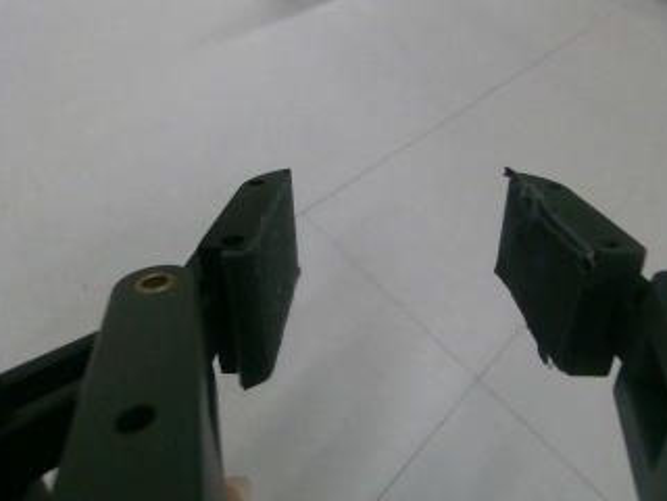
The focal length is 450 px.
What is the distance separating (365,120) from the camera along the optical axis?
22.1cm

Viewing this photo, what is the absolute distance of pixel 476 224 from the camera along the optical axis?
0.192m

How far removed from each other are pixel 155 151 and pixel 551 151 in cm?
18.9

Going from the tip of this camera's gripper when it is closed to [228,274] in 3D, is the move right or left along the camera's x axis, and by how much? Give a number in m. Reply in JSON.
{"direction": "left", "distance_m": 0.032}

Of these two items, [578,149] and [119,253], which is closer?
[119,253]

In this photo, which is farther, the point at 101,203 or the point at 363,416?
the point at 101,203

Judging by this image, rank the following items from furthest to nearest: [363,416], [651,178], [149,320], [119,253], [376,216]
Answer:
1. [651,178]
2. [376,216]
3. [119,253]
4. [363,416]
5. [149,320]

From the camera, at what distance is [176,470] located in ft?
0.158

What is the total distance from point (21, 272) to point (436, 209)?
155 mm

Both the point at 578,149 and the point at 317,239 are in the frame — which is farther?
the point at 578,149

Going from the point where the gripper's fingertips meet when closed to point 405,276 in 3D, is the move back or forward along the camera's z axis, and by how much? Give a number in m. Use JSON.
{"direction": "forward", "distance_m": 0.067}

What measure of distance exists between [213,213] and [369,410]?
94 mm

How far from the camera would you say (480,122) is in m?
0.231

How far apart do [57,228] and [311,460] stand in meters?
0.121

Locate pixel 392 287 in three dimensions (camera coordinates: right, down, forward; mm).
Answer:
(23, 14, 171)

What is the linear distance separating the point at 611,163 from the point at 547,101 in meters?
0.052

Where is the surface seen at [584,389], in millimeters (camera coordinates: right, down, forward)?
(91, 50, 156)

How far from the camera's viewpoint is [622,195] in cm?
21.4

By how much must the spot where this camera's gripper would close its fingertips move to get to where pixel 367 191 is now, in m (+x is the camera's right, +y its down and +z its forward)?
(0.002, -0.021, 0.089)

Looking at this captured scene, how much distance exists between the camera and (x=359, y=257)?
0.579 ft

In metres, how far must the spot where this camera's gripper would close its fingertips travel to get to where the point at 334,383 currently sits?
0.064

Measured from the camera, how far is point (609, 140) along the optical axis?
0.774 feet

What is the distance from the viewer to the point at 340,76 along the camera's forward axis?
0.238 meters

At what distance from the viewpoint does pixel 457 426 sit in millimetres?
144

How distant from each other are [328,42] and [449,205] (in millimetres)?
124

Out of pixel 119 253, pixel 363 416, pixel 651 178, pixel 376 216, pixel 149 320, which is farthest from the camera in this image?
pixel 651 178

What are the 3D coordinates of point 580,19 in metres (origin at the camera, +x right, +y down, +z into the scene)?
(0.177, -0.165, 0.309)
